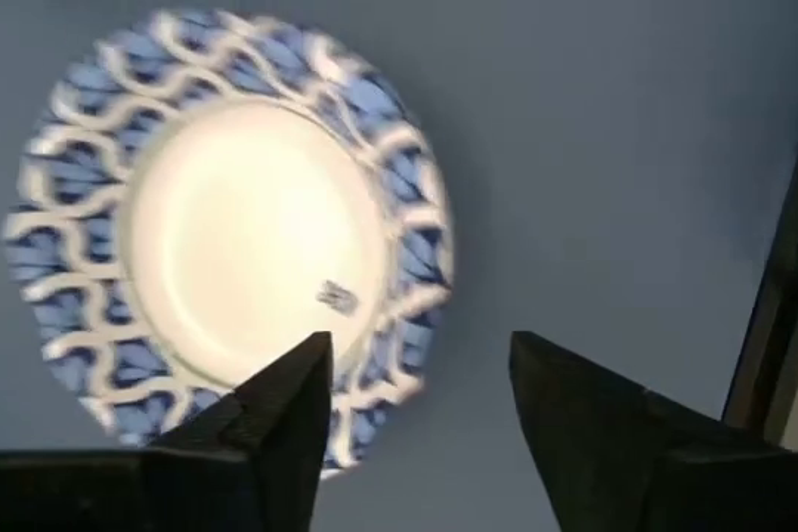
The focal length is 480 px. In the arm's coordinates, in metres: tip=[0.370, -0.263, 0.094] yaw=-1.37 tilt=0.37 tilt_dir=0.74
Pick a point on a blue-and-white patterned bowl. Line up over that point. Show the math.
Blue-and-white patterned bowl: at (226, 251)
Going straight down, the gripper lands at: (444, 312)
Offset right in the picture ~ -0.085 m
Offset up in the picture ~ 0.024 m
Picture right, in the arm's axes = (cos(yaw), sin(yaw)) = (cos(-1.37), sin(-1.37)) = (0.199, -0.980)
Picture up, in the arm's axes = (-sin(yaw), cos(yaw)) = (0.980, 0.199)
Move = offset right * picture right + offset up * picture up = -0.085 * (0.199, -0.980) + 0.024 * (0.980, 0.199) = (0.007, 0.088) m
Target = tip + move = (0.370, -0.263) + (0.007, 0.088) = (0.377, -0.175) m
Length of the move = sqrt(0.007**2 + 0.088**2) = 0.088 m
Lined up already (within 0.02 m)? 0.088 >= 0.02, so no
